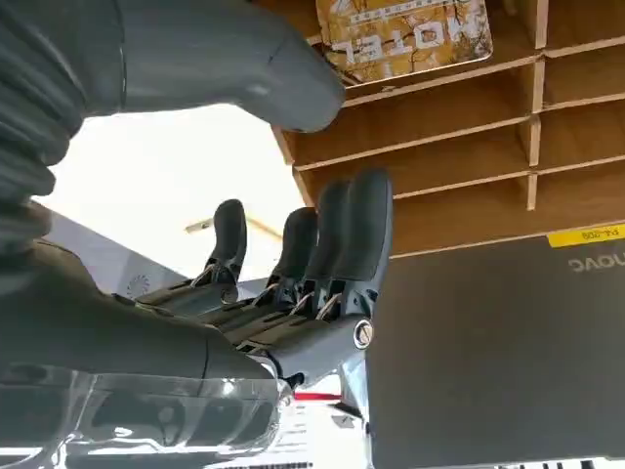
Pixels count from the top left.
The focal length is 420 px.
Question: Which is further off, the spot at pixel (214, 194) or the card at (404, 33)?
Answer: spot at pixel (214, 194)

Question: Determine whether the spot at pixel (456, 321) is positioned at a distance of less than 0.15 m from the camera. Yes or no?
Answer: No.

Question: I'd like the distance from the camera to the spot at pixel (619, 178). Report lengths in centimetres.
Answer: 19.4

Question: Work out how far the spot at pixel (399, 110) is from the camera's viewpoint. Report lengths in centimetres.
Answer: 18.5

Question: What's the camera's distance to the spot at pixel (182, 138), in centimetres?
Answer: 34.0

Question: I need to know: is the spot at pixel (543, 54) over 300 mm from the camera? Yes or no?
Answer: No.

